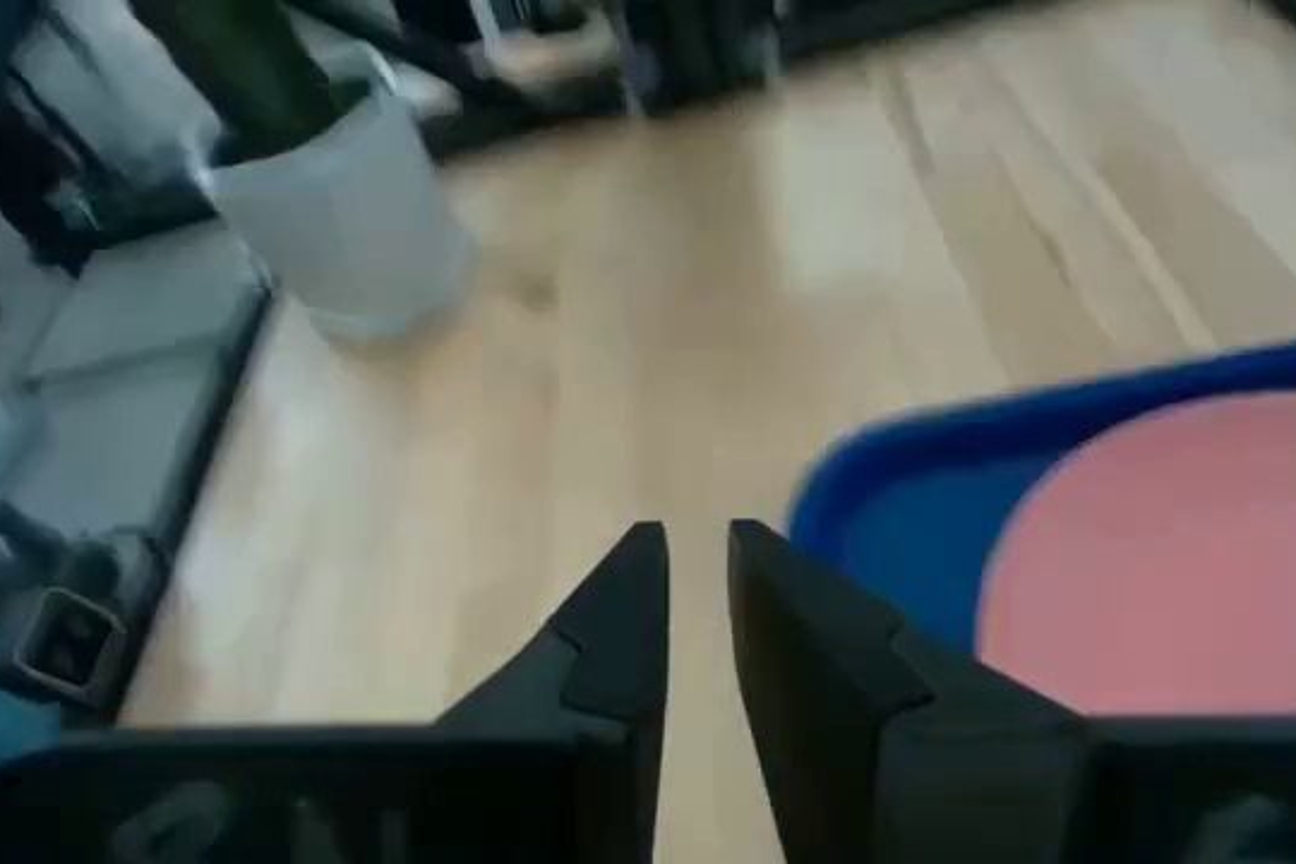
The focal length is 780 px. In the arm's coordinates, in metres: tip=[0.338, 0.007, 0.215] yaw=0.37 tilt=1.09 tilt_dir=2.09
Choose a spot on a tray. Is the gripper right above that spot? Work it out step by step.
Tray: pixel (915, 488)
Going straight down, the gripper lands: below the picture
Error right in the picture ≈ 0.061 m
Error up in the picture ≈ 0.153 m
Picture right, in the arm's axes = (cos(yaw), sin(yaw)) = (cos(0.37), sin(0.37)) = (0.932, 0.362)
Picture up, in the arm's axes = (-sin(yaw), cos(yaw)) = (-0.362, 0.932)
Move = error right · picture right + error up · picture up = 0.061 · (0.932, 0.362) + 0.153 · (-0.362, 0.932) = (0.001, 0.165) m
New position = tip + move = (0.338, 0.007) + (0.001, 0.165) = (0.339, 0.172) m
Length of the move = √(0.001² + 0.165²) = 0.165 m
Lined up (within 0.02 m)? 0.165 ≥ 0.02, so no
